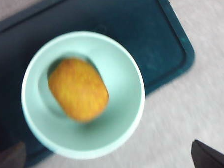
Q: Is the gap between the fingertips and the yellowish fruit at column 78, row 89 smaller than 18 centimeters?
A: Yes.
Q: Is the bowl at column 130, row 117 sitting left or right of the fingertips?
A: Right.
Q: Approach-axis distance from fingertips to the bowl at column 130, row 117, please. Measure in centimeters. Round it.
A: 11 centimeters.
